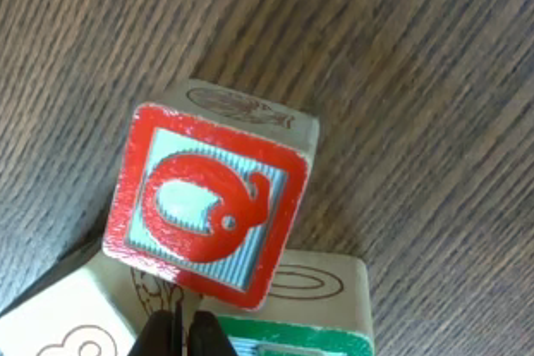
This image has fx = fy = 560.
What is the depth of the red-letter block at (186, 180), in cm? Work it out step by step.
Real size: about 3.0 cm
Edges: (124, 160), (295, 217)
Apparent size = sqrt((295 - 124)^2 + (217 - 160)^2) = 180 px
Distance = focal length * real size / apparent size = 560 * 3.0 / 180 = 9.3 cm
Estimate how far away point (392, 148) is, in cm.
11.1
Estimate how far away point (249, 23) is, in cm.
11.3
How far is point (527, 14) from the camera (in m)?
0.100
